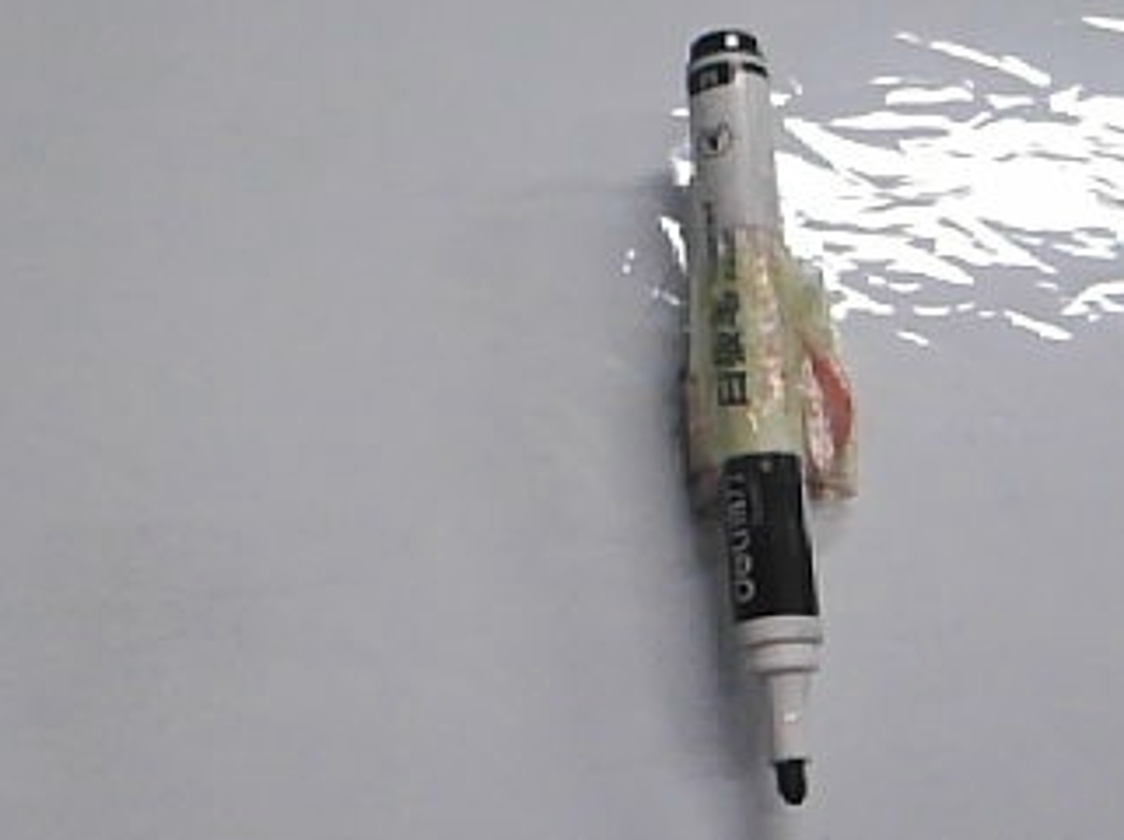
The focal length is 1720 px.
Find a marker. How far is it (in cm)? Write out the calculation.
Pixel: (751, 358)
Opposite edges: (741, 32), (761, 682)
Apparent size = sqrt((761 - 741)^2 + (682 - 32)^2) = 650 px
Actual size: about 11.4 cm
Depth = focal length * actual size / apparent size = 1720 * 11.4 / 650 = 30.2 cm
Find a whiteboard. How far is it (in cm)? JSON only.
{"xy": [127, 586], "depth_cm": 30.0}
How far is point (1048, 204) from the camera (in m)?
0.328
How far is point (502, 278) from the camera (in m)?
0.320
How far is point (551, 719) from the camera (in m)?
0.295
